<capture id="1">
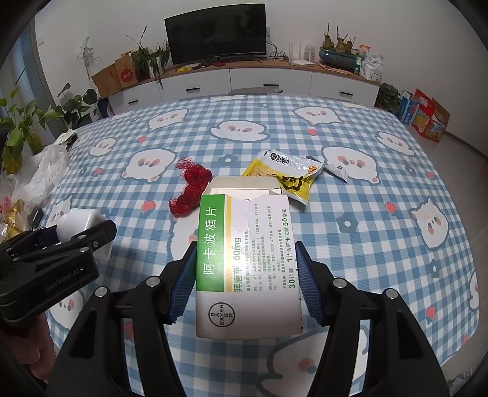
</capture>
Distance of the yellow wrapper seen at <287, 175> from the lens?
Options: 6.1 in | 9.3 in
9.3 in

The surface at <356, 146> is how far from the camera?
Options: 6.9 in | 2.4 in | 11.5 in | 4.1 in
11.5 in

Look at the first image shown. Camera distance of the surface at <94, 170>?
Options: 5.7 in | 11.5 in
11.5 in

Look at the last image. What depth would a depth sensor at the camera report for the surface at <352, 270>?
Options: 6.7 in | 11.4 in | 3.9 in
6.7 in

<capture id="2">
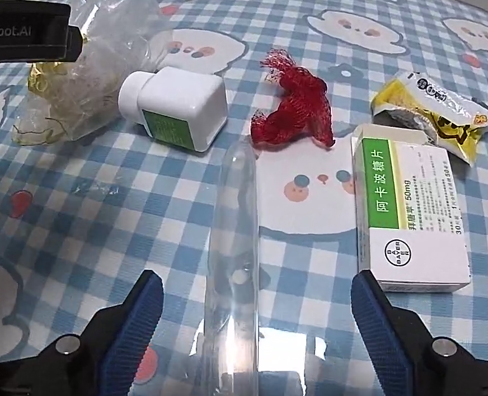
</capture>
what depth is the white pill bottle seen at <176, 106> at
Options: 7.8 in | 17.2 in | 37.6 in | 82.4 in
7.8 in

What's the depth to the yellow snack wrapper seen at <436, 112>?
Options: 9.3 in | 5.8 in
9.3 in

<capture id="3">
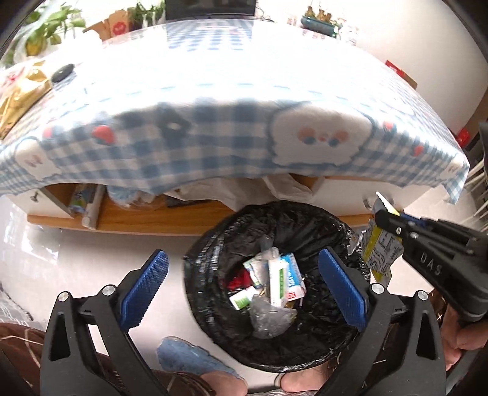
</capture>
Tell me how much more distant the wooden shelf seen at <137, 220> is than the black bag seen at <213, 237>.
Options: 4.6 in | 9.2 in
4.6 in

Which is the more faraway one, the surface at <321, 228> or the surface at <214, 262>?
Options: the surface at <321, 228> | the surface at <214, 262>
the surface at <321, 228>

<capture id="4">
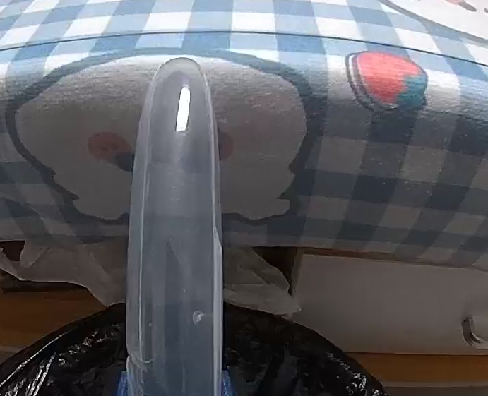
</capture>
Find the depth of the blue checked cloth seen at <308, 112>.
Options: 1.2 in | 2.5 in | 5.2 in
5.2 in

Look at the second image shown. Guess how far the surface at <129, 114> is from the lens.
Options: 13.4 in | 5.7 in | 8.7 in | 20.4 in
8.7 in

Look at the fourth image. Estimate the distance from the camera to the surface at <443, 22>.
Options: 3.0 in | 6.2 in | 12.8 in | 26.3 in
6.2 in

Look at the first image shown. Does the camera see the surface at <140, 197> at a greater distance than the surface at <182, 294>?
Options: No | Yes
Yes

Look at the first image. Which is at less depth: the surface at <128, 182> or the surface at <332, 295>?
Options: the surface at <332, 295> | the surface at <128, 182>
the surface at <332, 295>

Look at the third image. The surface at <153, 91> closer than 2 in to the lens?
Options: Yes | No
No

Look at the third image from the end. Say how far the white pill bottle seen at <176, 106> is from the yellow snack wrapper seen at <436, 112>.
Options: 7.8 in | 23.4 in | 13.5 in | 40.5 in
7.8 in

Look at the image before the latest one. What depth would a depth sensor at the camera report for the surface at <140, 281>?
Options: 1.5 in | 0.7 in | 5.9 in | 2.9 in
2.9 in

